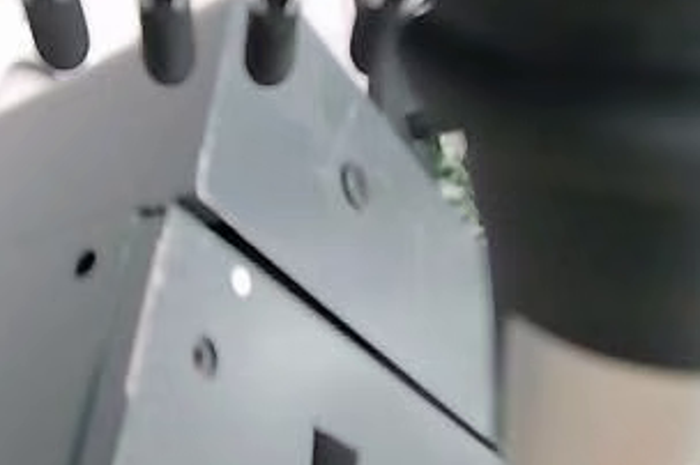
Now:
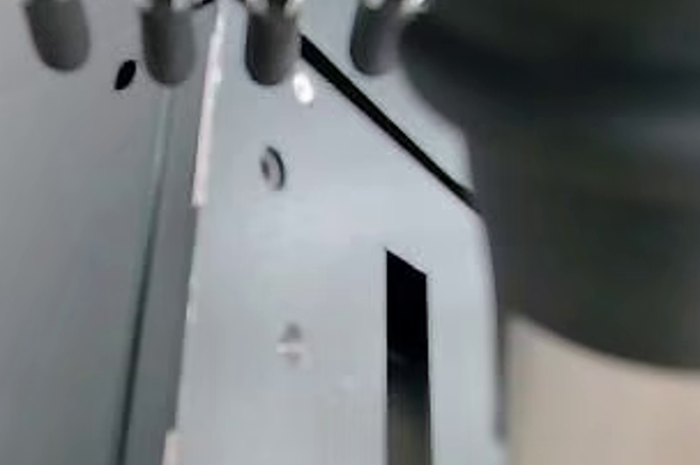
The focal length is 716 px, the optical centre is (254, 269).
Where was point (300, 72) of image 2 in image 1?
[240, 266]
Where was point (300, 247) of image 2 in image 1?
[226, 429]
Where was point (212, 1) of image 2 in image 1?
[162, 211]
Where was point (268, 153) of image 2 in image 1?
[202, 342]
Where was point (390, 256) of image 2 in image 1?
[318, 435]
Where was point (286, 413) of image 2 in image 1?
out of view
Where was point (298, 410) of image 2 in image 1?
out of view
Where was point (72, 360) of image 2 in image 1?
out of view
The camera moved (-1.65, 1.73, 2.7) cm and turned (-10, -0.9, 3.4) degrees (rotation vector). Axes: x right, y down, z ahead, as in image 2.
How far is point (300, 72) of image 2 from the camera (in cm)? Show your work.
Match in image 1: (240, 266)
Lens distortion: small
With the camera's turn undone = (240, 266) rotated by (10, 0.9, -3.4) degrees = (247, 140)
Disparity in y = 140 - 72 = 68 px
Pixels from centre = 140 - 269 = -129 px
Depth = (focal length × move down - pixels from centre × move ahead) / disparity = (716 × 1.73 - (-129) × 2.7) / 68 = (1238.68 - (-348.3)) / 68 = 1586.98 / 68 = 23.3 cm
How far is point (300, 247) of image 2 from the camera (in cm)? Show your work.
Match in image 1: (226, 429)
Lens distortion: small
With the camera's turn undone = (226, 429) rotated by (10, 0.9, -3.4) degrees = (243, 303)
Disparity in x = 243 - 300 = -57 px
Pixels from centre = 243 - 254 = -11 px
Depth = (focal length × move right - pixels from centre × move ahead) / disparity = (716 × (-1.65) - (-11) × 2.7) / (-57) = (-1181.4 - (-29.7)) / (-57) = -1151.7 / (-57) = 20.2 cm
